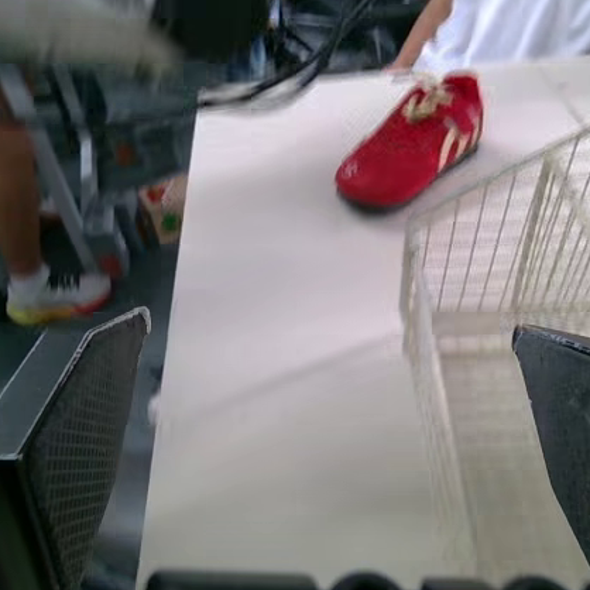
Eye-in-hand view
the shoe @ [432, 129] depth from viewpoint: 44.1 cm
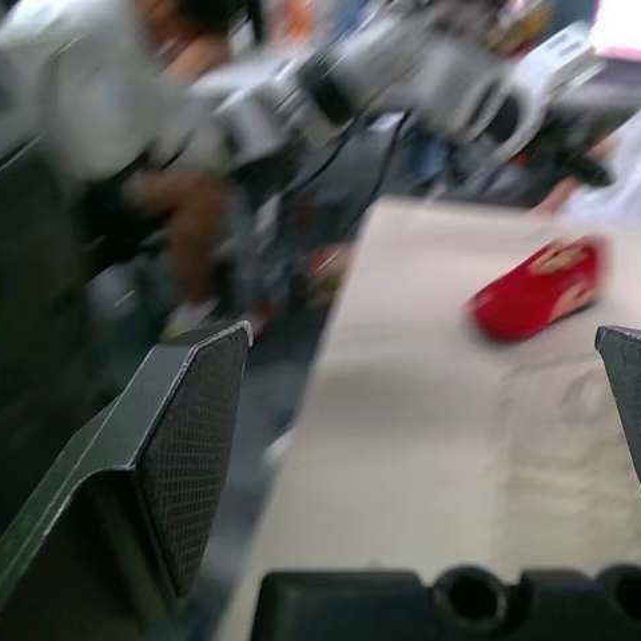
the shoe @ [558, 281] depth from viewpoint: 48.3 cm
